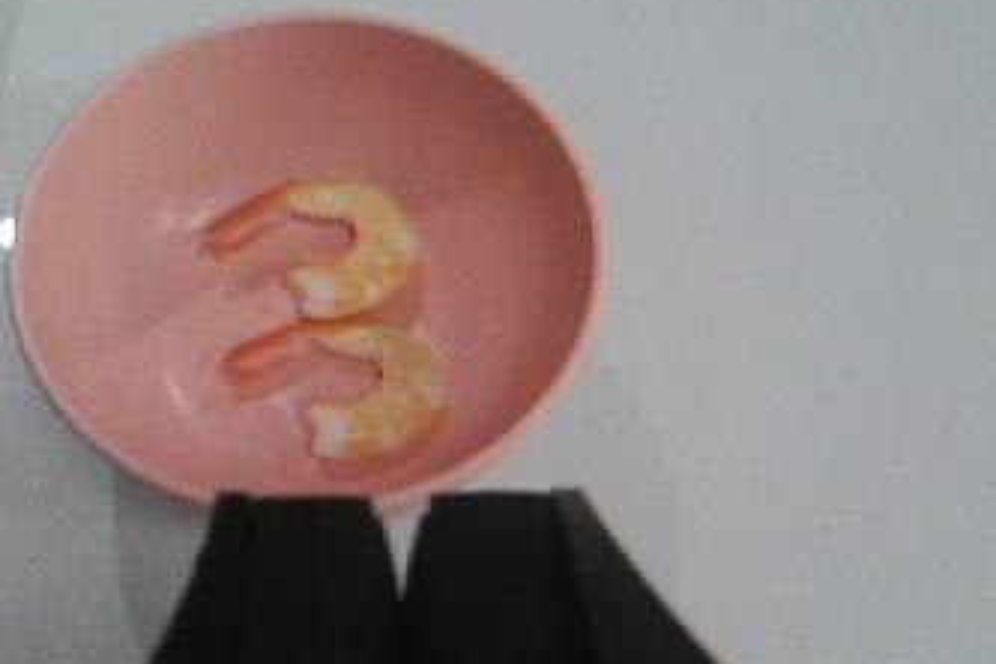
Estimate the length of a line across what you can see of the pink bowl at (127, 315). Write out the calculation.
Physical size ~ 13.3 cm
Opposite edges: (13, 249), (599, 267)
Apparent size = sqrt((599 - 13)**2 + (267 - 249)**2) = 586 px
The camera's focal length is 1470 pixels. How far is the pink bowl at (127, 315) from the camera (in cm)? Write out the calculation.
Distance = focal length * physical size / apparent size = 1470 * 13.3 / 586 = 33.4 cm
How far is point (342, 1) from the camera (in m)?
0.449
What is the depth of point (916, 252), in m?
0.403
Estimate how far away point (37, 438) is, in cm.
37.3
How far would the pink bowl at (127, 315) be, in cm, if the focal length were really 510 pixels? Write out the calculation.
Distance = focal length * physical size / apparent size = 510 * 13.3 / 586 = 11.6 cm
